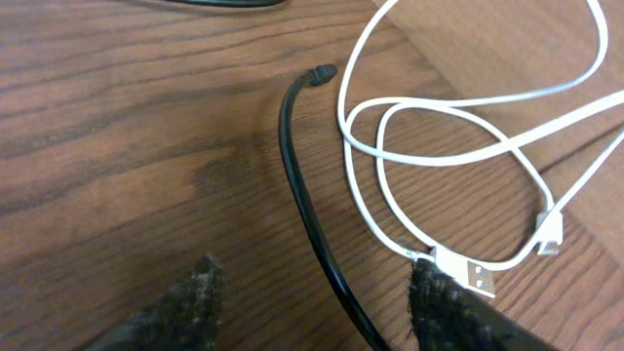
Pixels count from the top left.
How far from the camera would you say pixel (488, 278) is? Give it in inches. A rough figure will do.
About 5 inches
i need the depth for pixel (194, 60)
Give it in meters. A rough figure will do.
About 0.15 meters
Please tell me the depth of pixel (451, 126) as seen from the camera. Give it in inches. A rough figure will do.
About 7 inches
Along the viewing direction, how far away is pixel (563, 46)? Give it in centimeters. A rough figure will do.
About 16 centimeters
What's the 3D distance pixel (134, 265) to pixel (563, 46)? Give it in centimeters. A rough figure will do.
About 21 centimeters
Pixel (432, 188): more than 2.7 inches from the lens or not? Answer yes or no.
Yes
